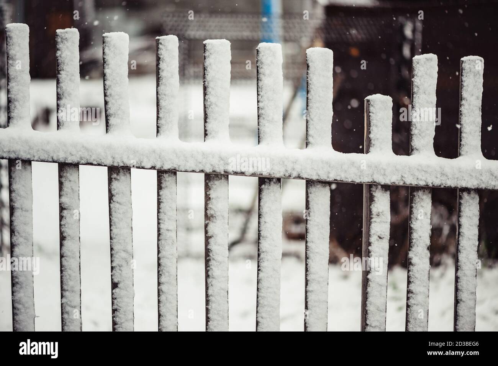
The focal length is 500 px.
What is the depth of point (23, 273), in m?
1.031
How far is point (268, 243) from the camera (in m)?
0.984
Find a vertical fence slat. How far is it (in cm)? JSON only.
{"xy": [20, 175], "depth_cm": 101.2}
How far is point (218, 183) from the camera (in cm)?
97.8
